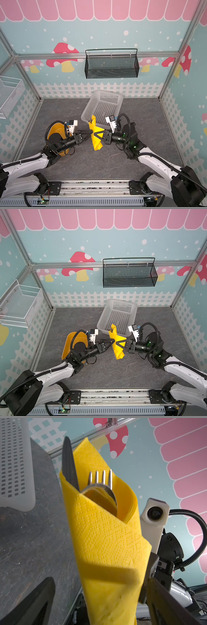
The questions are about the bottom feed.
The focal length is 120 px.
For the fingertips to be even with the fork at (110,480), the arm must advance 1.5 inches.
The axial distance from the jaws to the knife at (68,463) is 1.0 inches.
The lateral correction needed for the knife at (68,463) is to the left.
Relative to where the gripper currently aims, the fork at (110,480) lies 0.4 inches right and 2.8 inches up.
